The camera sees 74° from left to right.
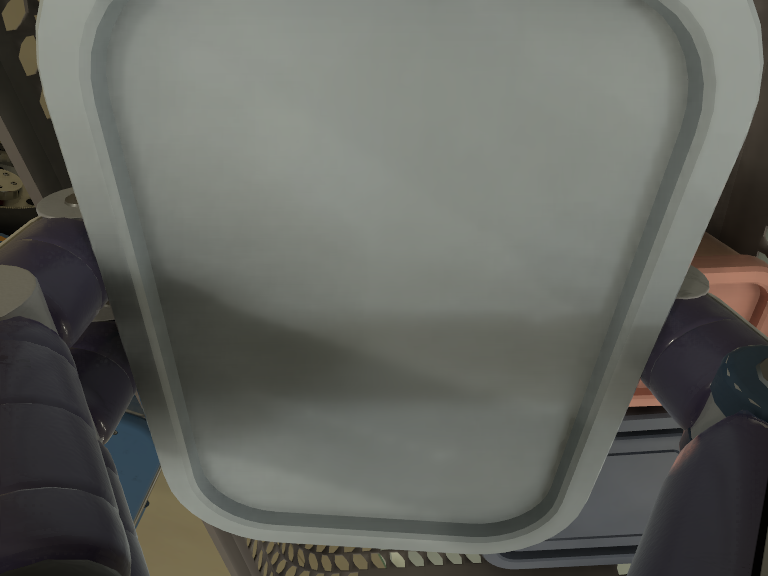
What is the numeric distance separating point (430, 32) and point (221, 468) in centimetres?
10.5

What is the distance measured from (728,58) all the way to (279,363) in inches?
3.45

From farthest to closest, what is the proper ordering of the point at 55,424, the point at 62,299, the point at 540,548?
the point at 540,548 → the point at 62,299 → the point at 55,424

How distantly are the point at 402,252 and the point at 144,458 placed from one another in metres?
0.549

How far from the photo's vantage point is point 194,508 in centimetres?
12.4

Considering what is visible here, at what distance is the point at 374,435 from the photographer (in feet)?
0.372

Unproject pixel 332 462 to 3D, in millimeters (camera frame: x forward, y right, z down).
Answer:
(119, -12, 41)

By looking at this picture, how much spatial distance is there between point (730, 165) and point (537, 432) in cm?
6.4

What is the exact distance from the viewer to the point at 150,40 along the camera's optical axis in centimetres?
7.0

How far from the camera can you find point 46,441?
0.167ft

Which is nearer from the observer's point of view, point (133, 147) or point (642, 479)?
point (133, 147)

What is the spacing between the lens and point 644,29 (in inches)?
2.64

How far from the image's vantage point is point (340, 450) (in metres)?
0.117

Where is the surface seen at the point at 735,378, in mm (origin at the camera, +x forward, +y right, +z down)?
(76, 53, 14)

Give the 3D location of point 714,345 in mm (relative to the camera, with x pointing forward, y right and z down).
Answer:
(85, 55, 10)

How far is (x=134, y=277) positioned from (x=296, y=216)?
30mm

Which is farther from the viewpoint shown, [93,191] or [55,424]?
[93,191]

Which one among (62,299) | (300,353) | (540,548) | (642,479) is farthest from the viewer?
(540,548)

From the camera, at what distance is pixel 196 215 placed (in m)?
0.085

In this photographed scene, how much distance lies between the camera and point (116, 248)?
0.084 metres

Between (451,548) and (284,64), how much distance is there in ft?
0.388

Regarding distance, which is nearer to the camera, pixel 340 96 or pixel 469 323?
pixel 340 96

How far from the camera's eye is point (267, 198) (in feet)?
0.271
